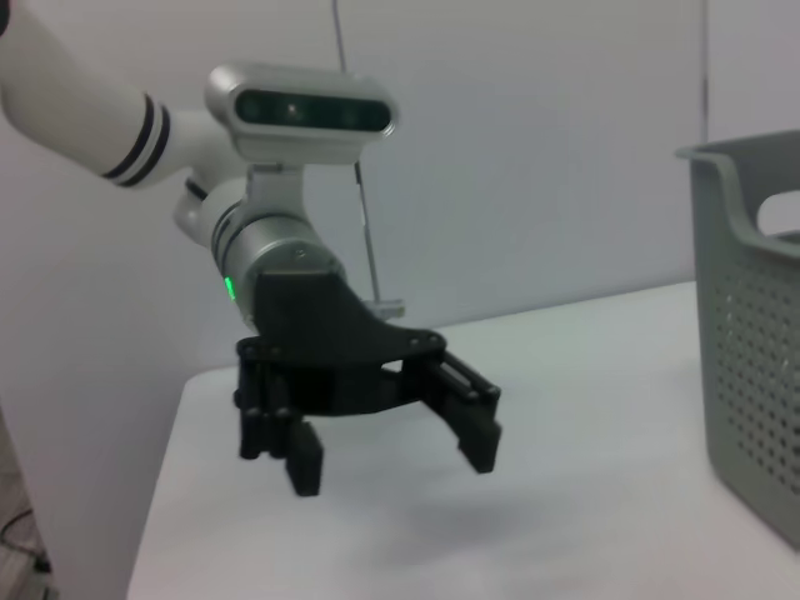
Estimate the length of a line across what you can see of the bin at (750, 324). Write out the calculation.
True size: about 21.1 cm
Edge pixels: (738, 139), (738, 496)
Apparent size = 496 - 139 = 357 px
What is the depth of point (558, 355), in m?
0.724
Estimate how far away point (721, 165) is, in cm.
38.7
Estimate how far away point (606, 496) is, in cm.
47.8
